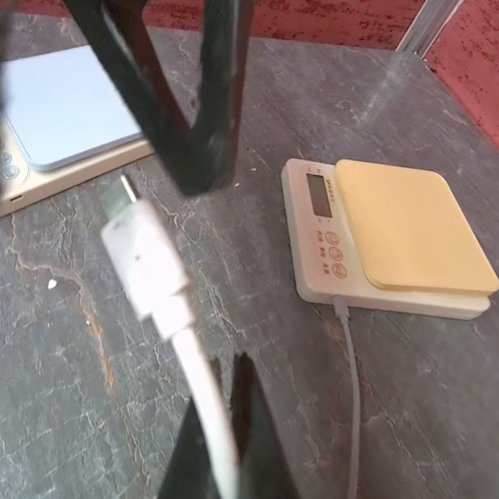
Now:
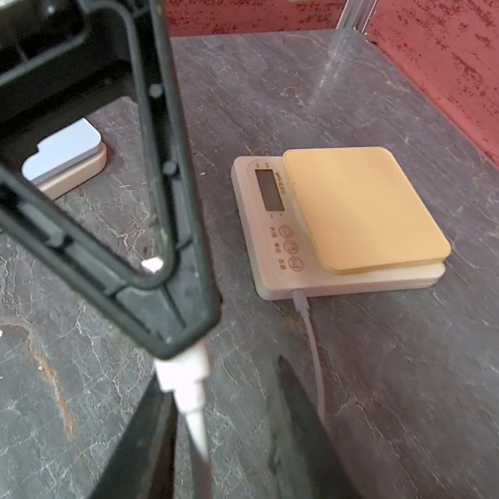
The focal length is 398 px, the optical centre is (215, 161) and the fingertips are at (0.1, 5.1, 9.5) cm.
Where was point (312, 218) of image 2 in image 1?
[360, 229]
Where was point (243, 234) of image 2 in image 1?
[288, 233]
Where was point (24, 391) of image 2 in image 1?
[71, 340]
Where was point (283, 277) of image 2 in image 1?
[325, 281]
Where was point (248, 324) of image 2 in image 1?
[285, 320]
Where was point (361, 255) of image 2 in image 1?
[405, 274]
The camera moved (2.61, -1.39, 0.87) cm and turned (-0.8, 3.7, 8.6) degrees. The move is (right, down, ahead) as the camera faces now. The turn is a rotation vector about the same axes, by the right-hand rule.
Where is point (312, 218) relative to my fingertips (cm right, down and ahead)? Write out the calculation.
Same point in image 1: (360, 229)
Lens distortion: small
Without the rotation = (360, 229) rotated by (0.8, -3.7, -8.6) degrees = (339, 202)
Parallax in x = 339 - 312 = 27 px
Pixels from centre = 339 - 215 = 124 px
Depth = (focal length * move right - pixels from centre * move ahead) / parallax = (398 * 2.61 - 124 * 0.87) / 27 = (1038.78 - 107.88) / 27 = 930.9 / 27 = 34.5 cm
Right of the camera: about 8.4 cm
Down from the camera: about 4.5 cm
From the fingertips = (right, down, depth) - fingertips = (8.4, 4.5, 34.5) - (0.1, 5.1, 9.5) = (8.3, -0.6, 25.0) cm
Would closing now pinch that exact spot? no
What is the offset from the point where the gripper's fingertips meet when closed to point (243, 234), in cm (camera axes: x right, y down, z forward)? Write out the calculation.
Same point in image 1: (288, 233)
Lens distortion: small
Without the rotation = (288, 233) rotated by (0.8, -3.7, -8.6) degrees = (271, 217)
Parallax in x = 271 - 243 = 28 px
Pixels from centre = 271 - 215 = 56 px
Depth = (focal length * move right - pixels from centre * move ahead) / parallax = (398 * 2.61 - 56 * 0.87) / 28 = (1038.78 - 48.72) / 28 = 990.06 / 28 = 35.4 cm
Right of the camera: about 2.4 cm
Down from the camera: about 6.0 cm
From the fingertips = (right, down, depth) - fingertips = (2.4, 6.0, 35.4) - (0.1, 5.1, 9.5) = (2.3, 0.9, 25.9) cm
Would closing now pinch that exact spot? no
